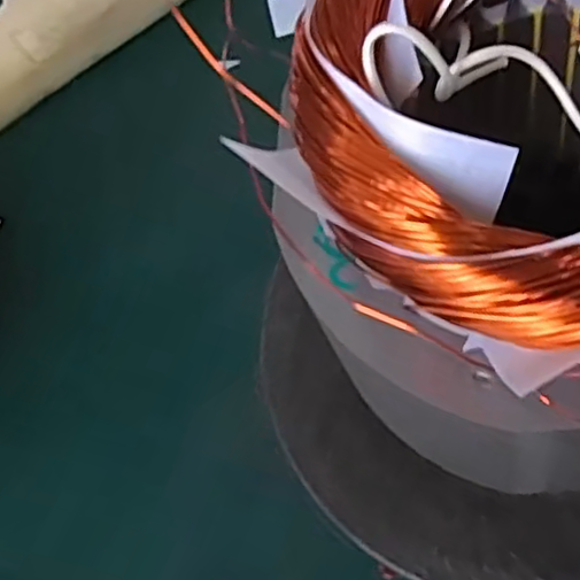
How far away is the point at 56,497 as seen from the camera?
0.297 m

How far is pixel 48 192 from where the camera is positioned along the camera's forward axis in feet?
1.196

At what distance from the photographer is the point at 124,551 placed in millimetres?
283

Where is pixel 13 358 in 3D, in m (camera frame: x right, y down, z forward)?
(-0.106, 0.027, 0.334)

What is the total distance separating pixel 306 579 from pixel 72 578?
76 millimetres

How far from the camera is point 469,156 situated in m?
0.145

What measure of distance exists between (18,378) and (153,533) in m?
0.087

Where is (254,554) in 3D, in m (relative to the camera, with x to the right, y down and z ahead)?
(-0.010, 0.095, 0.284)

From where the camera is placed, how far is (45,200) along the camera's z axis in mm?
364

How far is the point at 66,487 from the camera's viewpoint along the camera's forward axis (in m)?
0.300

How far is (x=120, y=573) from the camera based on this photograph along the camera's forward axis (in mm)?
277

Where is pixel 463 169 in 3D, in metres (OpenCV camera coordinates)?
(0.035, -0.024, 0.147)

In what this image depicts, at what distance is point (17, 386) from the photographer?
327mm

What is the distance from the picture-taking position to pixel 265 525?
11.51 inches

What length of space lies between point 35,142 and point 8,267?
2.40 inches
